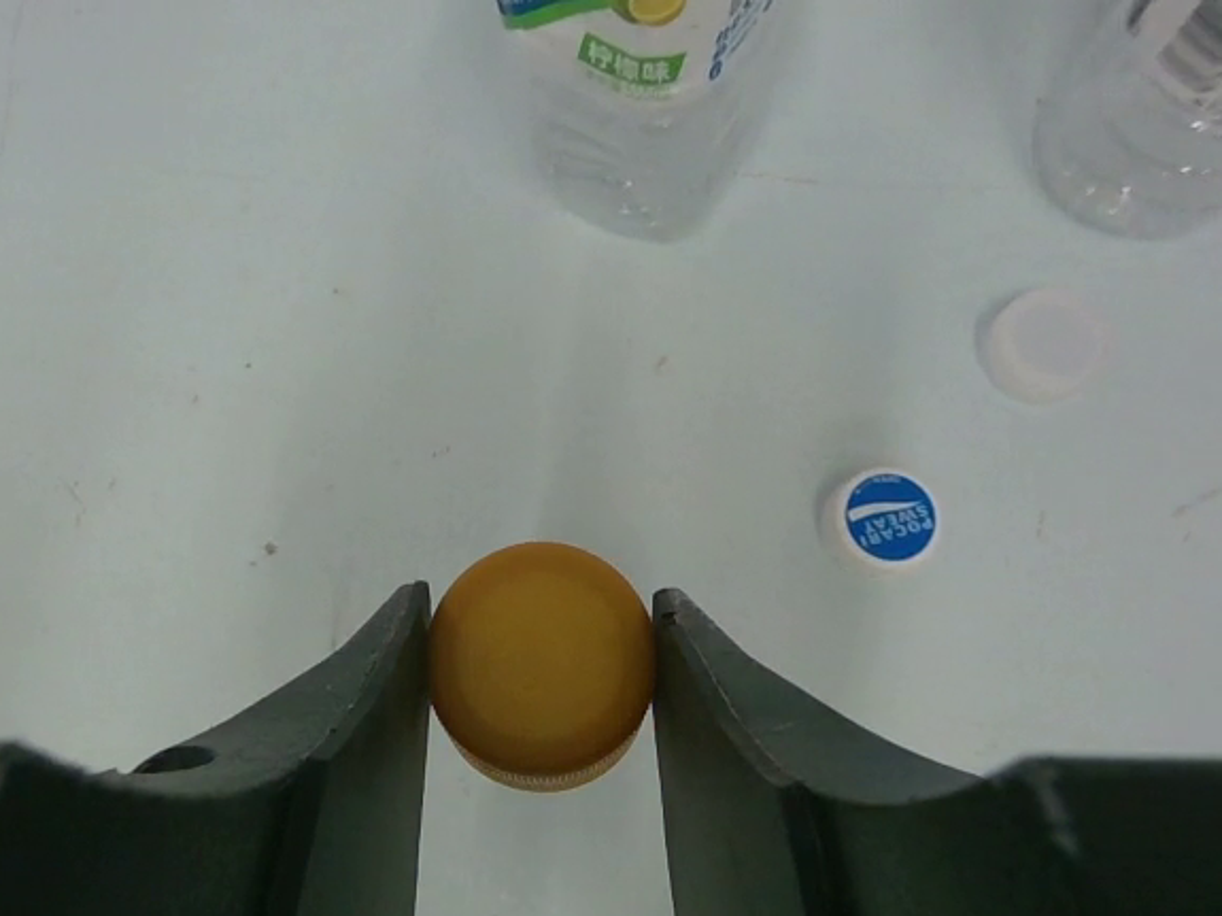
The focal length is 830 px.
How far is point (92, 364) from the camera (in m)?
0.27
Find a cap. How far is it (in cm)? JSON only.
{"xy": [1044, 345], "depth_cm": 24.4}
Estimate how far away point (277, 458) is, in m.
0.26
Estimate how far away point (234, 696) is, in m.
0.24
